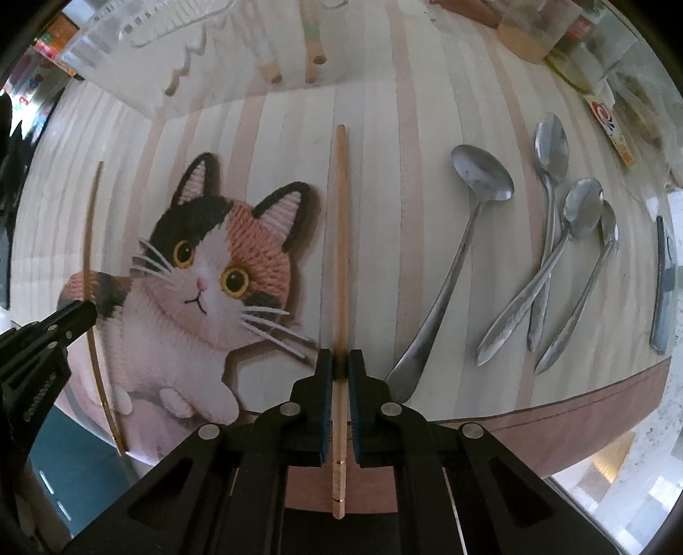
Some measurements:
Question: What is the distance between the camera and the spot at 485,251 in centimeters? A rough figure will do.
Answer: 11

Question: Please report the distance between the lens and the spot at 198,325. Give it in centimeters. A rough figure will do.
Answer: 11

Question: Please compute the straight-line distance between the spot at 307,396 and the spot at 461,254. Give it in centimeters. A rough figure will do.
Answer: 9

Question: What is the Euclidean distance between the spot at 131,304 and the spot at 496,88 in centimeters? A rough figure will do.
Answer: 26

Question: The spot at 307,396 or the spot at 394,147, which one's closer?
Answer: spot at 307,396

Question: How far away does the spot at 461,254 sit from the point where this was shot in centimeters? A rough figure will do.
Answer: 11

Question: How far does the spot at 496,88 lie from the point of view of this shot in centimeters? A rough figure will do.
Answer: 11

